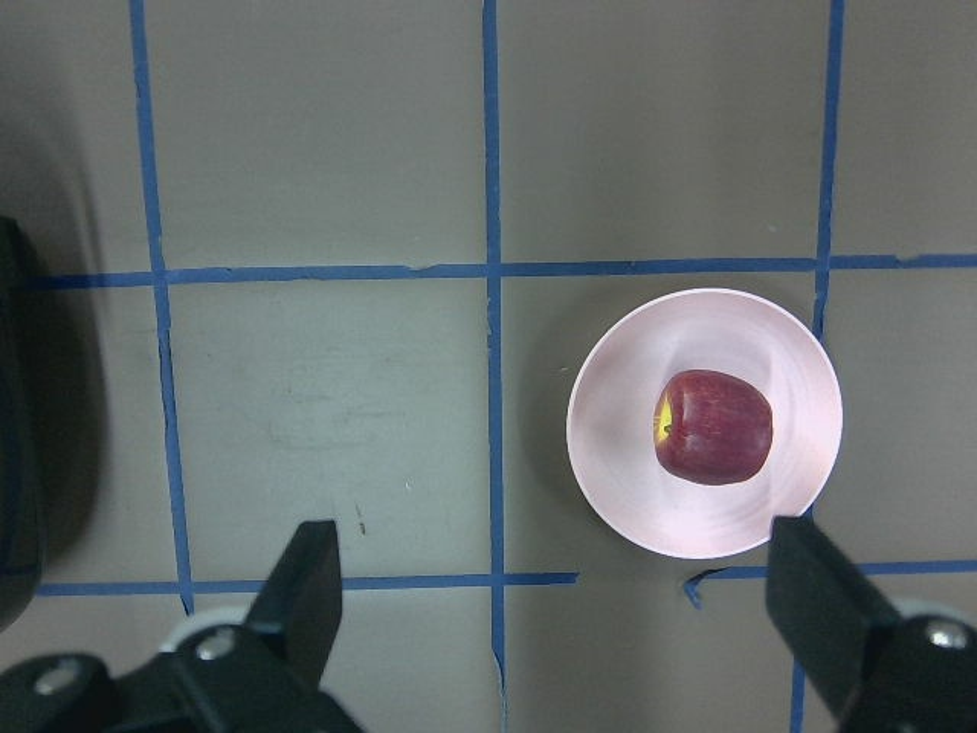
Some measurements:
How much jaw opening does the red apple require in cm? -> 7.6cm wide.
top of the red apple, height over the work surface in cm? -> Its top is 8.1cm up.
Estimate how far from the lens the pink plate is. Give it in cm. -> Its depth is about 52.2cm.
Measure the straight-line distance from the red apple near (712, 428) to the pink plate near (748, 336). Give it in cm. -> Just about 9.9cm.
